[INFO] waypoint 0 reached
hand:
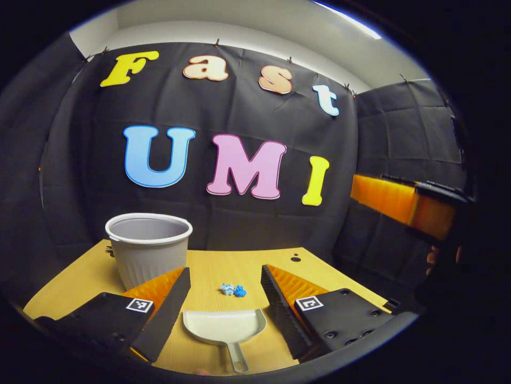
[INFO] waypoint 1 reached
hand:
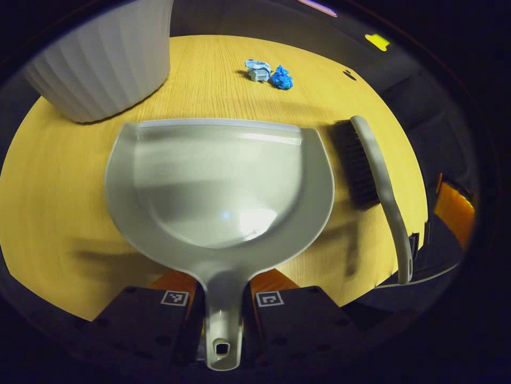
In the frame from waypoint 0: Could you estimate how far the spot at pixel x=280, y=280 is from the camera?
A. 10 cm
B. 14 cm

A

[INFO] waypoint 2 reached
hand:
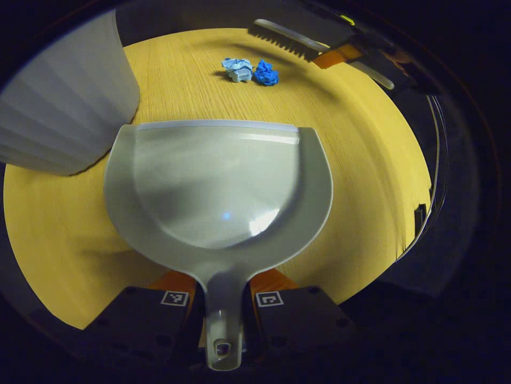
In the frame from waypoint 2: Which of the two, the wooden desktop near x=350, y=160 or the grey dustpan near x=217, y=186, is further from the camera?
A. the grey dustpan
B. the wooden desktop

B

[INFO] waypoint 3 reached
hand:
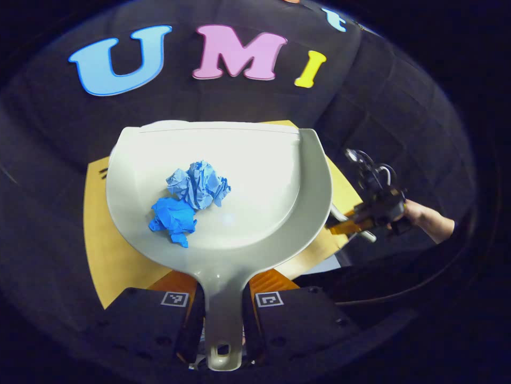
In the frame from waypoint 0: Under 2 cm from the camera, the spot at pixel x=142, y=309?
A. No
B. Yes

A

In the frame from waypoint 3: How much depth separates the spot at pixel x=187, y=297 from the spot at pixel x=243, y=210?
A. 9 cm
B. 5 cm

A

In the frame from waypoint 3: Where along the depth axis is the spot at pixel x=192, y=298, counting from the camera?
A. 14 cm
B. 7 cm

B

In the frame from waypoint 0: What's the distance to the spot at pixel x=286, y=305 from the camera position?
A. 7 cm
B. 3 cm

A

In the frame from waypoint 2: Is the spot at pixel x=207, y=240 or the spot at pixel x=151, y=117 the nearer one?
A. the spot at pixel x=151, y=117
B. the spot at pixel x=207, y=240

B

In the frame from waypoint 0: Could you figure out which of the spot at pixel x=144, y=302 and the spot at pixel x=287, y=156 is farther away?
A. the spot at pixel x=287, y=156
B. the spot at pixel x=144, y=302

A

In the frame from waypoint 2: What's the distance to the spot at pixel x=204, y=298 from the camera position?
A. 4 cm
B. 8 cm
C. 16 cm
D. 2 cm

B

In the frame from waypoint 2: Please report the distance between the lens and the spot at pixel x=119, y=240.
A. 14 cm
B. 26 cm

A

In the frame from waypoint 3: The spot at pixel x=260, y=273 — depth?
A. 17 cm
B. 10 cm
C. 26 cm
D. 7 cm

B

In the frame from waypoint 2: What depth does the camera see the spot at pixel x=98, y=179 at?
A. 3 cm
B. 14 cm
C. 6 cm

B

